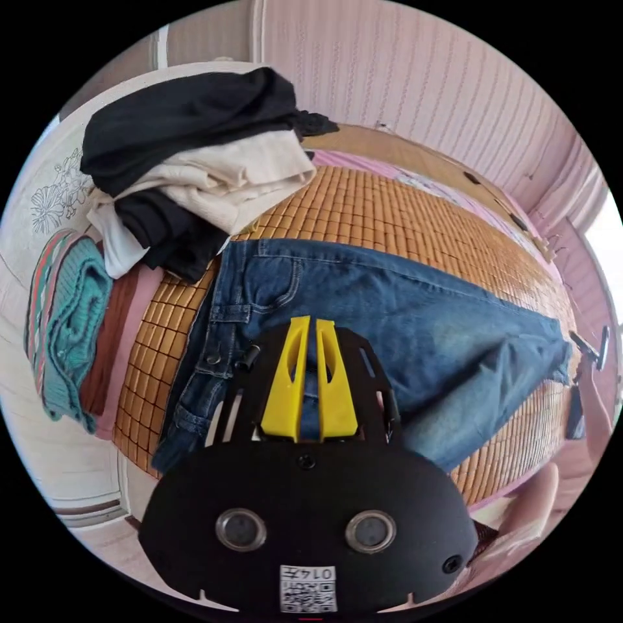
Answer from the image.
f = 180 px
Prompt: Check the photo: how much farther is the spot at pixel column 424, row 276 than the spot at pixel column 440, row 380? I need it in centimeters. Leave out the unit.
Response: 7

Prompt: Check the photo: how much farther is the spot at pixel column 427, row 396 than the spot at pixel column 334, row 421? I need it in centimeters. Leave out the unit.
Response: 16

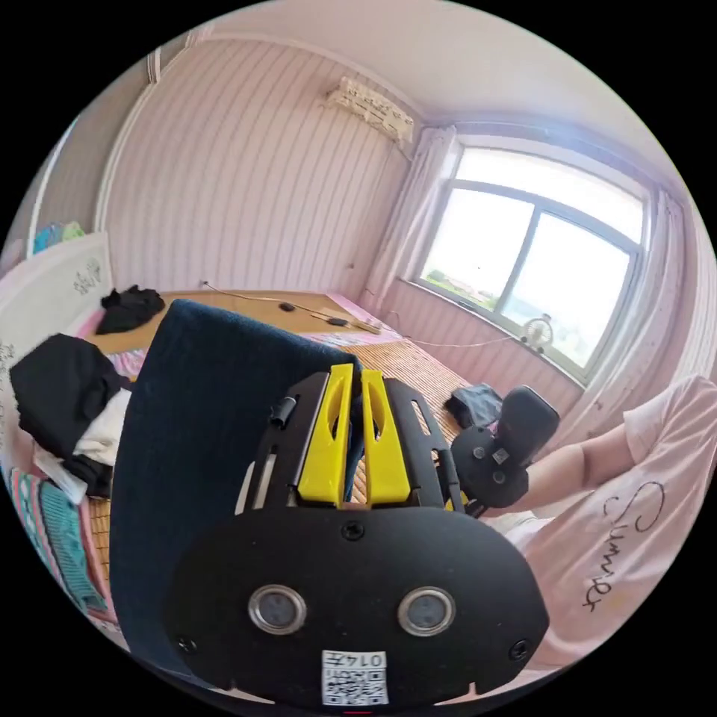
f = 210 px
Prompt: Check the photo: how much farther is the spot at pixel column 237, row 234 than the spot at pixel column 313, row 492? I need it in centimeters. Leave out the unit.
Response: 138

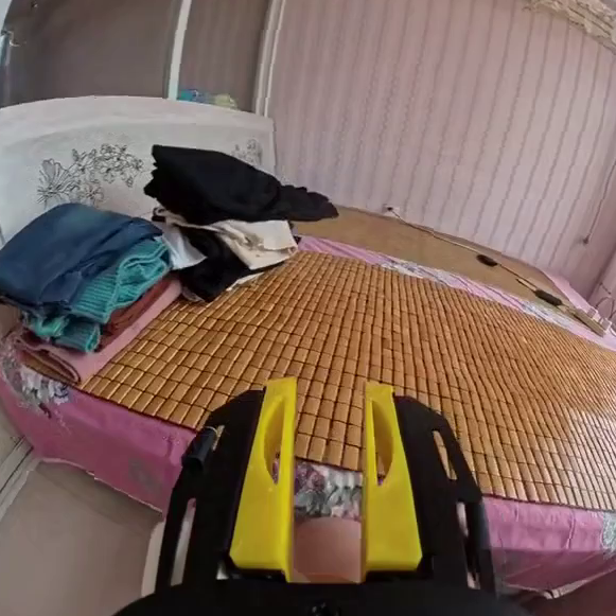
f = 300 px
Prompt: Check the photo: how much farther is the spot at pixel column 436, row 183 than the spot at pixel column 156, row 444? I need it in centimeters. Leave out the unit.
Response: 158

